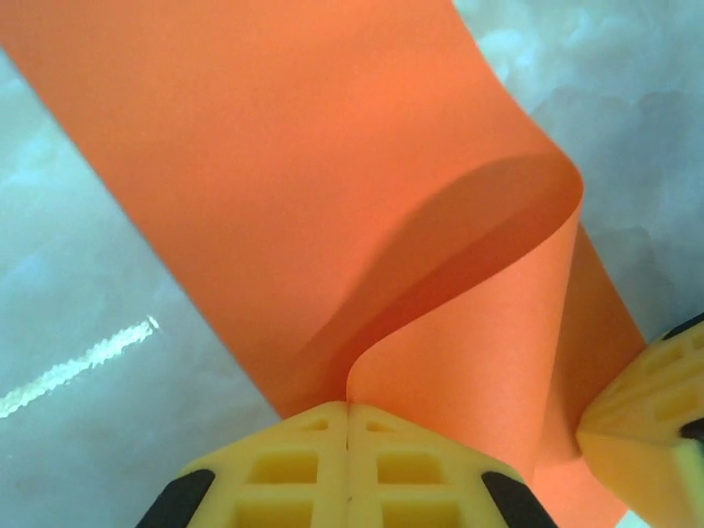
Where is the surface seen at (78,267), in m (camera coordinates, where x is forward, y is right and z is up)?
(0.087, -0.054, 0.000)

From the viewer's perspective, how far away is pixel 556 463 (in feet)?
0.383

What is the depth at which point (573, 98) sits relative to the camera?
0.121 m

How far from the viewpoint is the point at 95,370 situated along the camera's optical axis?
8.8 cm

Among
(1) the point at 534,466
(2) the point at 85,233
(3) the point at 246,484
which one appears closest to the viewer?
(3) the point at 246,484

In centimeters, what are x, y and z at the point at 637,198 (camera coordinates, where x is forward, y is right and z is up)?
(12.8, 8.7, 2.1)

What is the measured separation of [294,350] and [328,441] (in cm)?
2.9

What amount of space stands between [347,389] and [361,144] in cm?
5.7

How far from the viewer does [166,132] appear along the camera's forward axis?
9.1 cm

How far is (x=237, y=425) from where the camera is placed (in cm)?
9.6

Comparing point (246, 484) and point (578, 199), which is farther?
point (578, 199)

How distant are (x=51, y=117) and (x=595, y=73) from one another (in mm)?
139

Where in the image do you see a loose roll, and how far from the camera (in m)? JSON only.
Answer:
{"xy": [484, 219], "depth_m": 0.112}

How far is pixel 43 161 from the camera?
0.278 feet

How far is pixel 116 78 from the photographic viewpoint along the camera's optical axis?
0.289 ft

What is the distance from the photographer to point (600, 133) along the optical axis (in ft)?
0.406

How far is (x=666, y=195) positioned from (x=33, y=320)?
0.170 m

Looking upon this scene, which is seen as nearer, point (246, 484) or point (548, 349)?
point (246, 484)
